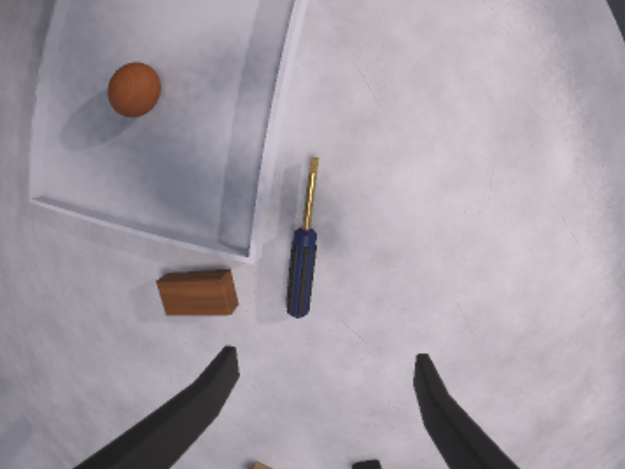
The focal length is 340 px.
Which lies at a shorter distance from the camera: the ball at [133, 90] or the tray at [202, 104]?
ball

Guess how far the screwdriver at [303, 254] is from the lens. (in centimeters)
22.5

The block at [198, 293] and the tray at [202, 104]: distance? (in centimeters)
13.5

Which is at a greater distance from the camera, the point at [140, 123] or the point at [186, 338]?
point at [186, 338]

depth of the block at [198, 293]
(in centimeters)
23.9

